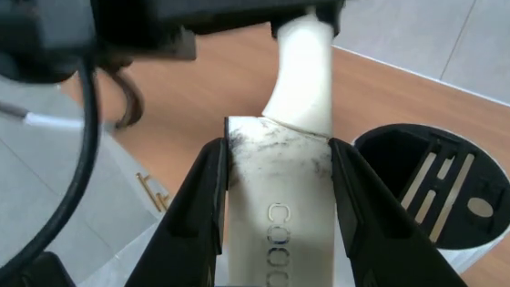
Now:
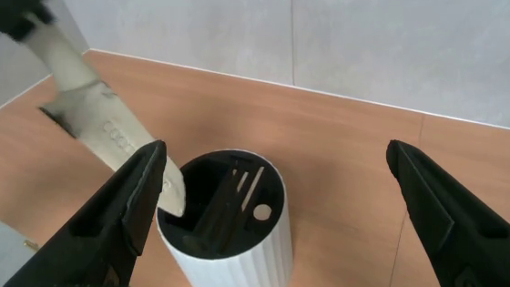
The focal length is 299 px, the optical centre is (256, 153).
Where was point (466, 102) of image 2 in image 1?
out of view
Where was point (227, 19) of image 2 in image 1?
out of view
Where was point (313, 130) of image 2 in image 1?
[465, 134]
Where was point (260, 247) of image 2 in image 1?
[482, 251]
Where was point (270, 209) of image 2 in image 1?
[490, 206]
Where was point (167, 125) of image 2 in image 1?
hidden
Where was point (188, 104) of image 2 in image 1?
hidden
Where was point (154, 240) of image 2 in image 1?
hidden
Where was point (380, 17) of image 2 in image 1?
out of view
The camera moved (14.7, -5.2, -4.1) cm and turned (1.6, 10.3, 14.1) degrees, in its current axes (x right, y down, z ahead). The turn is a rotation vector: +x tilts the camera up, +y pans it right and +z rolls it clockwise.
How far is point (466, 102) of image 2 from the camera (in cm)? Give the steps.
Match in image 1: out of view, so can't triangulate
Depth by eye ≈ 61.6 cm
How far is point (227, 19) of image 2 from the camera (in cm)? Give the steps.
Match in image 1: out of view, so can't triangulate
Depth by eye ≈ 72.2 cm
